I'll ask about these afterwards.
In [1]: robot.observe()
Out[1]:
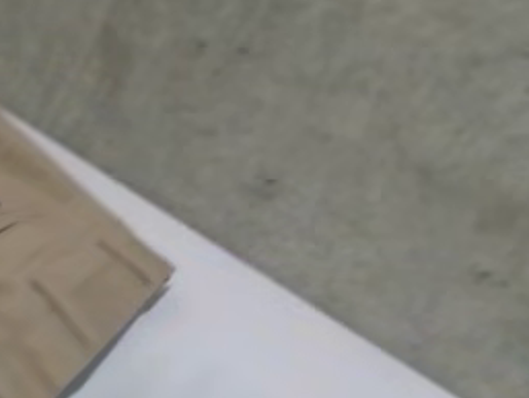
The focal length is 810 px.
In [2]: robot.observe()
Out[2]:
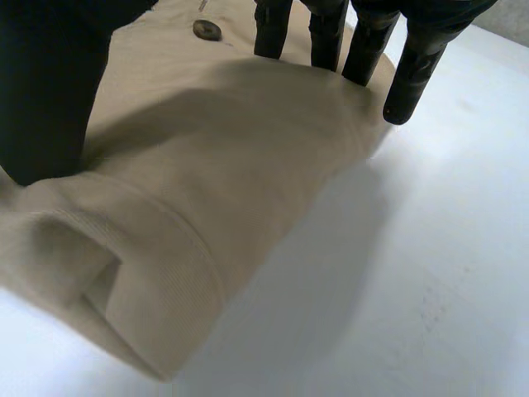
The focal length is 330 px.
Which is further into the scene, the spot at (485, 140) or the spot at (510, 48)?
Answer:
The farther one is the spot at (510, 48).
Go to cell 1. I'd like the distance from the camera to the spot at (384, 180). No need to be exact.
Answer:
711mm or so.
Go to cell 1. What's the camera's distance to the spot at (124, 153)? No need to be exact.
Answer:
That's 760mm.
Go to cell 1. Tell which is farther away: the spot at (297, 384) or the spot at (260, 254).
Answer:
It would be the spot at (260, 254).
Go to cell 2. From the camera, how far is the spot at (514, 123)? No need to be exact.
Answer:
313mm.
